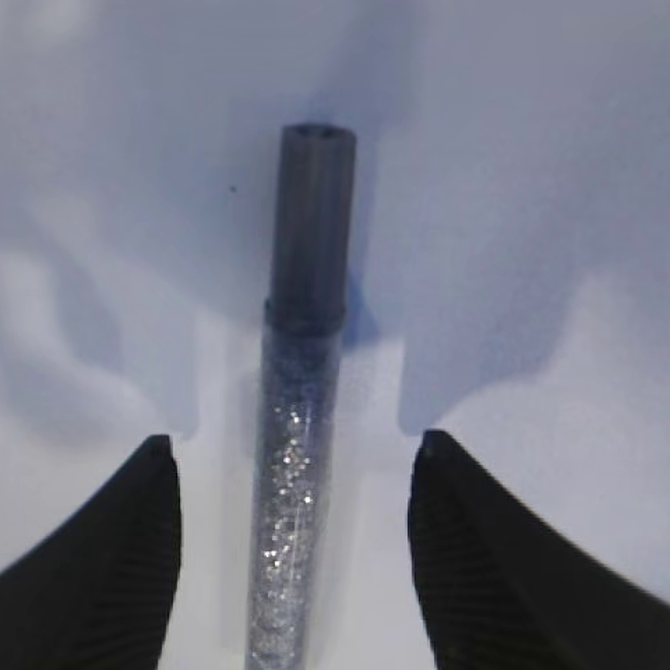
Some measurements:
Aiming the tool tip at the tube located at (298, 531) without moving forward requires 0.1 centimeters to the right and 2.4 centimeters down.
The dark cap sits 4.1 centimeters from the gripper's fingertips.
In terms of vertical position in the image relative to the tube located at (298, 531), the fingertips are further up.
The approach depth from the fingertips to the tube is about 0.7 centimeters.
